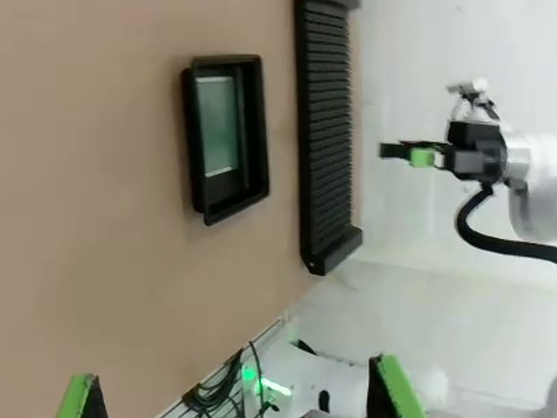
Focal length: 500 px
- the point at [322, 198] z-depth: 0.83 meters
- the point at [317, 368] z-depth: 1.00 meters
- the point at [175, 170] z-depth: 0.54 meters
